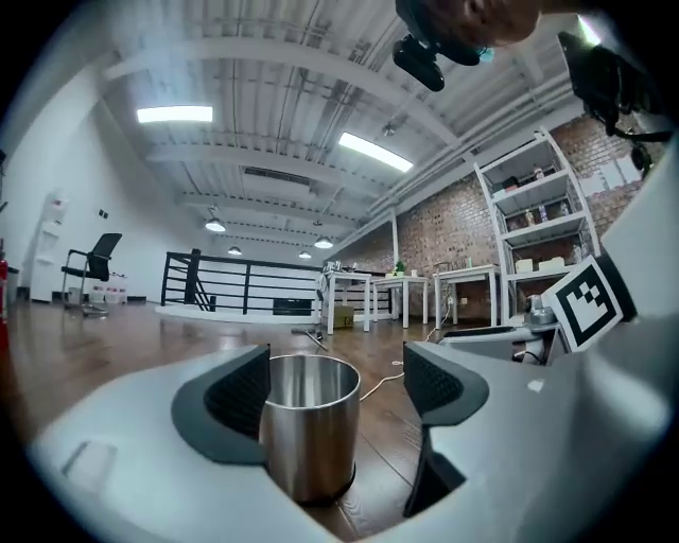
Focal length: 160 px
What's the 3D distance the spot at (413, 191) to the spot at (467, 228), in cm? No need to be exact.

159 centimetres

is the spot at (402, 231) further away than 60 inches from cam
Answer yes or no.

yes

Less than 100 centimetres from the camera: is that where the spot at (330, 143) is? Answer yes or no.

no

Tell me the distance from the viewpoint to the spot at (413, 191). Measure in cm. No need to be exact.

319 centimetres

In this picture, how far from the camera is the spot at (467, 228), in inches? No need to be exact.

83 inches

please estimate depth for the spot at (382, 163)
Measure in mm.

2843 millimetres

